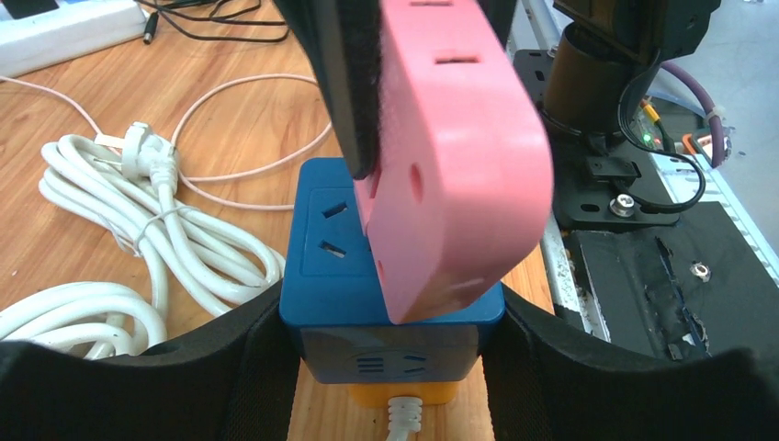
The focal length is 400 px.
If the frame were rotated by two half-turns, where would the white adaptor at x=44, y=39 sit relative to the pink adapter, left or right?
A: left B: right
A
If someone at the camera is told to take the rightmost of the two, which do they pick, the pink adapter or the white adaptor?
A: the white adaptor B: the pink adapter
B
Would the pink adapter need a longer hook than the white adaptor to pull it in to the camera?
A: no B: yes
A
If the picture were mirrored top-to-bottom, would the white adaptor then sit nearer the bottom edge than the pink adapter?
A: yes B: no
A
